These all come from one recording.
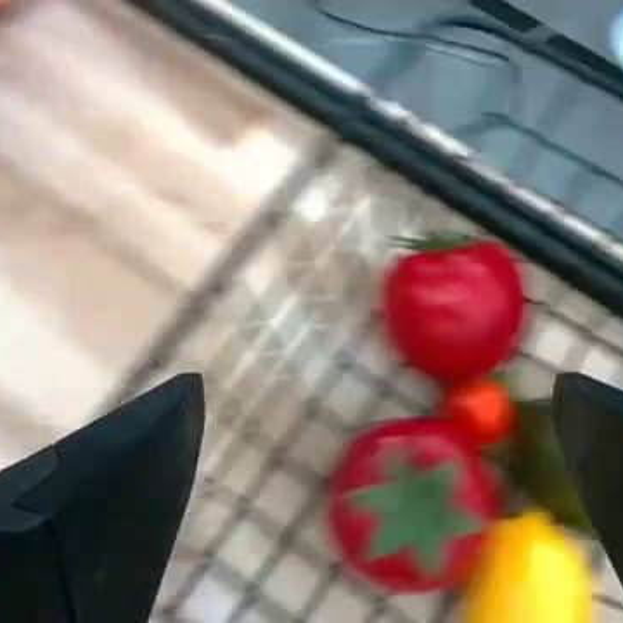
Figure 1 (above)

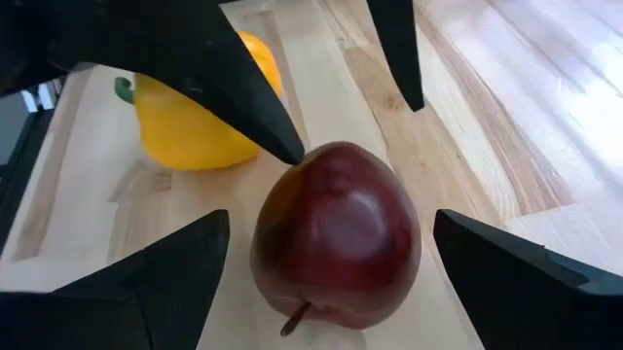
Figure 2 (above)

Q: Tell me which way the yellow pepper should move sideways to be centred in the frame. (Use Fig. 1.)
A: left
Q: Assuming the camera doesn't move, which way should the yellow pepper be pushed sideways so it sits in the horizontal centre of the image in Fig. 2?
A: right
